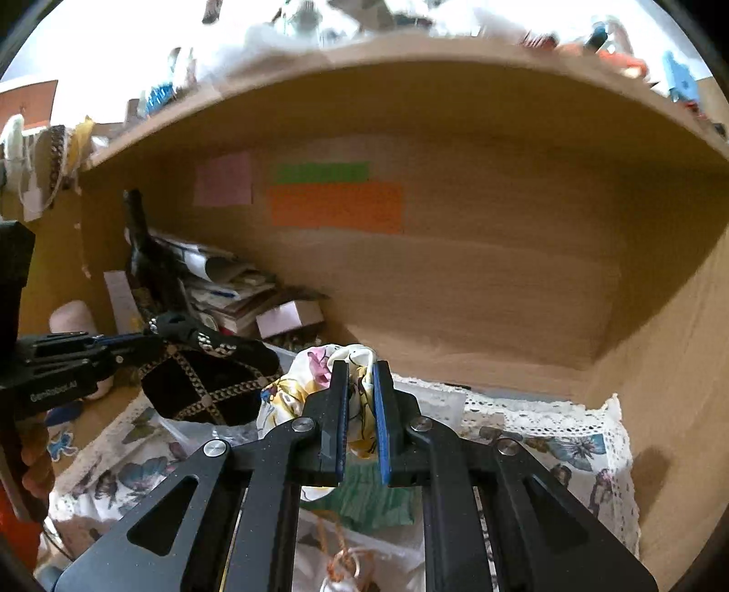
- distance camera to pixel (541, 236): 11.1 inches
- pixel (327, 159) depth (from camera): 13.2 inches
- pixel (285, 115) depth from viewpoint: 8.0 inches
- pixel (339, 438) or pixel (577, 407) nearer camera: Pixel (339, 438)
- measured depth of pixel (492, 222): 11.8 inches
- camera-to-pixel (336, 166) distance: 13.2 inches
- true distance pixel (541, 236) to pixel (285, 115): 12.1 inches
